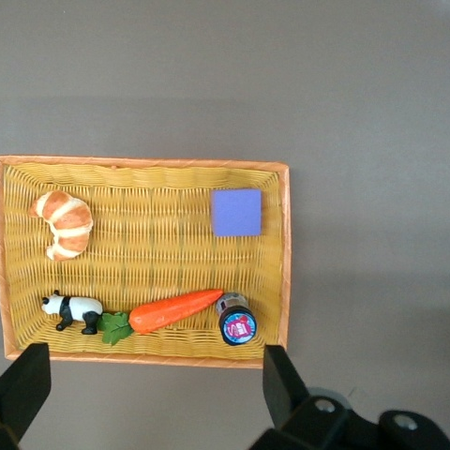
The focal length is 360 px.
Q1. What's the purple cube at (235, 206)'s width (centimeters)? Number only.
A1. 6.5

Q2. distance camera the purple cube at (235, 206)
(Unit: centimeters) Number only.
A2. 47.7

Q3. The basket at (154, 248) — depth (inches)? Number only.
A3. 21.6

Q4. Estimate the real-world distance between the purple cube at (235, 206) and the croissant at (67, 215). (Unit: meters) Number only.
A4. 0.228

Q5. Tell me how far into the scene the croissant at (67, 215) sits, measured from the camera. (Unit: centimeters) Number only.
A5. 49.5

